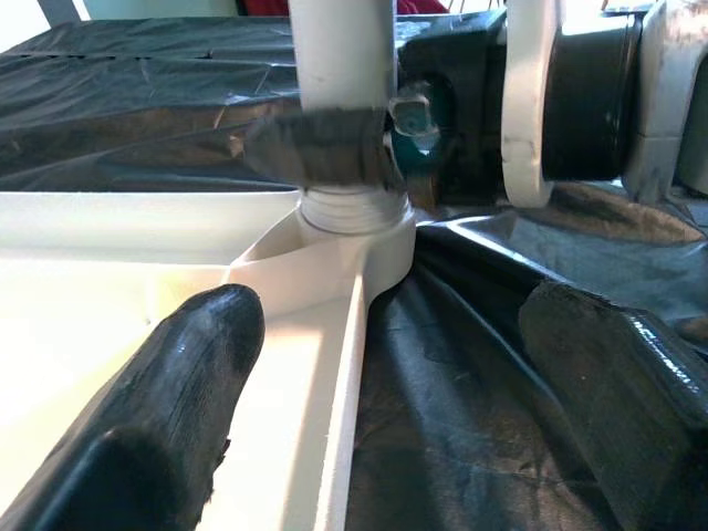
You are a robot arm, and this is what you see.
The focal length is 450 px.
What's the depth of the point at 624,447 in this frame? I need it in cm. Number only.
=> 6.8
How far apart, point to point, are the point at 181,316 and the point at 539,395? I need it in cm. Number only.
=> 13.2
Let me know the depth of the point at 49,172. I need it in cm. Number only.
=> 29.1
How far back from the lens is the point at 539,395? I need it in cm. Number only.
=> 16.0
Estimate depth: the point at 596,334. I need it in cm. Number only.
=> 7.6
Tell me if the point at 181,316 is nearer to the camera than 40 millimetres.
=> No.
